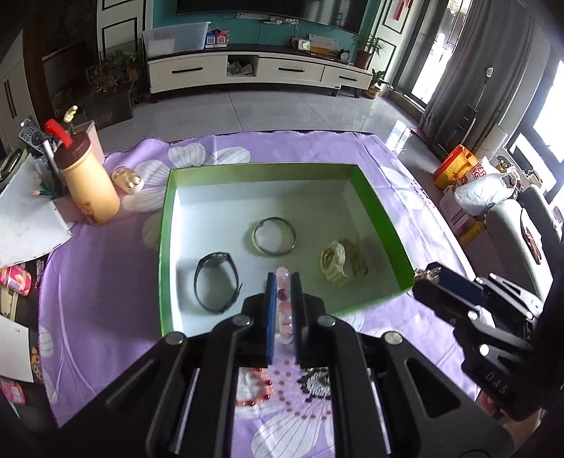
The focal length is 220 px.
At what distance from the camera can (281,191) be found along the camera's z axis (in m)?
0.333

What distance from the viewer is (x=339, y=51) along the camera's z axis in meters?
1.594

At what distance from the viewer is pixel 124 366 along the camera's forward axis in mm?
162

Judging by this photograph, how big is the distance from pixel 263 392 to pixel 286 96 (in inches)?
75.89

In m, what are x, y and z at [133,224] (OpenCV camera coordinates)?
(-0.224, 0.002, 0.271)

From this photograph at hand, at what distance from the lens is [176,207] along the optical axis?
27.2 centimetres

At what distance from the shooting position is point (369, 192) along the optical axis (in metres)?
0.297

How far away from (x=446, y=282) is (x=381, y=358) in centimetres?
10.8

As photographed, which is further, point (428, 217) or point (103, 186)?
point (428, 217)

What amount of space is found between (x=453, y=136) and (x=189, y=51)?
2.349m

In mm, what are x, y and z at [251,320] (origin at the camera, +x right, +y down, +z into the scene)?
(-12, 39, 81)

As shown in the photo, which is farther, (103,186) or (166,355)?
(103,186)

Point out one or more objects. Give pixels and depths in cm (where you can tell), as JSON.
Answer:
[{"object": "black watch", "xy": [215, 282], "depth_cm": 25.0}, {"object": "pale pink bead bracelet", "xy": [284, 278]}, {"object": "tan bottle", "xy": [89, 183]}, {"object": "cream watch", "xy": [340, 262], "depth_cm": 25.4}, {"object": "silver bangle", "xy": [274, 235]}]

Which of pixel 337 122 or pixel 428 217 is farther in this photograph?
pixel 337 122

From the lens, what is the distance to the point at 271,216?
32.2 centimetres

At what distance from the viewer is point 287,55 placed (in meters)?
1.344

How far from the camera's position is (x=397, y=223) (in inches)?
14.44

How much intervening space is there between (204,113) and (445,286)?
155.4 centimetres
